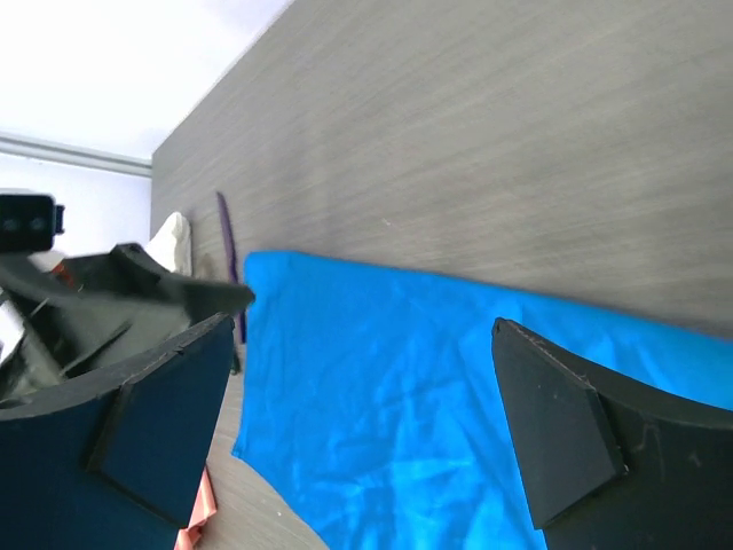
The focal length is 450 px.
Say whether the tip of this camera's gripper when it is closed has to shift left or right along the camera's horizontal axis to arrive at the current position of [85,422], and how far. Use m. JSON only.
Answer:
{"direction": "left", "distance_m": 0.044}

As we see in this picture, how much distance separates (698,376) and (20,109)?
0.853m

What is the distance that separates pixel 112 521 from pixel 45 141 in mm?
903

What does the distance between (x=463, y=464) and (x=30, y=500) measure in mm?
251

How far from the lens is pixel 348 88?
1.260ft

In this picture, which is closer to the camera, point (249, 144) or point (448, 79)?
point (448, 79)

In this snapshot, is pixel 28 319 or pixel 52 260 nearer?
pixel 28 319

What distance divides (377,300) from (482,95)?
160 mm

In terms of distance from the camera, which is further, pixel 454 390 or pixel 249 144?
pixel 249 144

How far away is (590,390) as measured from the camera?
0.283 feet

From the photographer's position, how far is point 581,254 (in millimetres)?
227

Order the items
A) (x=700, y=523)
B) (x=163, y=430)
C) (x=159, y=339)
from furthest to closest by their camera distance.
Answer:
(x=159, y=339)
(x=163, y=430)
(x=700, y=523)

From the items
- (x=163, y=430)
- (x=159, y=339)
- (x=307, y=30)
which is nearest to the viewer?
(x=163, y=430)

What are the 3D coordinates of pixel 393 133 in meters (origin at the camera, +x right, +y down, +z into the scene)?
(0.019, -0.107, 0.339)

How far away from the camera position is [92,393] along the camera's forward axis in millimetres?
81

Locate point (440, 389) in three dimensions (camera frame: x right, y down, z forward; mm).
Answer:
(47, 74, 291)

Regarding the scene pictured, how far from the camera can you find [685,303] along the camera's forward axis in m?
0.191

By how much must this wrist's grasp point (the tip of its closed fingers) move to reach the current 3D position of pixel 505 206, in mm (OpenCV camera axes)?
(83, -57, 112)

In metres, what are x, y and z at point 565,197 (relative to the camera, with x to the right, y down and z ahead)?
(0.103, -0.040, 0.234)

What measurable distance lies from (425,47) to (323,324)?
0.768ft

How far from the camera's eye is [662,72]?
201 millimetres

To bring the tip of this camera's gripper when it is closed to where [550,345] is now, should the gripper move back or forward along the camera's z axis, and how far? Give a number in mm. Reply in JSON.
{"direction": "back", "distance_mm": 33}

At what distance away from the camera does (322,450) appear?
386 millimetres

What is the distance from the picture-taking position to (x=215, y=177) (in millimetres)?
611

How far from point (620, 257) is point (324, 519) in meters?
0.315

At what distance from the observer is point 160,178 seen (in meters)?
0.817

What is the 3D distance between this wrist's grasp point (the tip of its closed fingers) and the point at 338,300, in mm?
233
